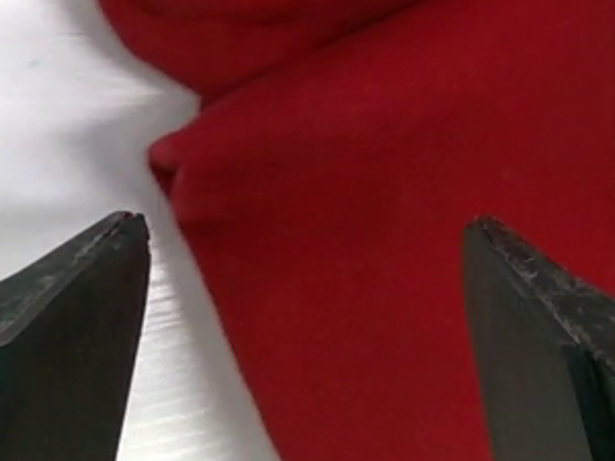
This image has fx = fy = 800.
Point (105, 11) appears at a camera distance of 176 mm.
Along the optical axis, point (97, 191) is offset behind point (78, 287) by 83 mm.
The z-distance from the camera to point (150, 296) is 208 mm.
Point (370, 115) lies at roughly 191 mm from the camera.
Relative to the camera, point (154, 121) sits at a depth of 198 mm.
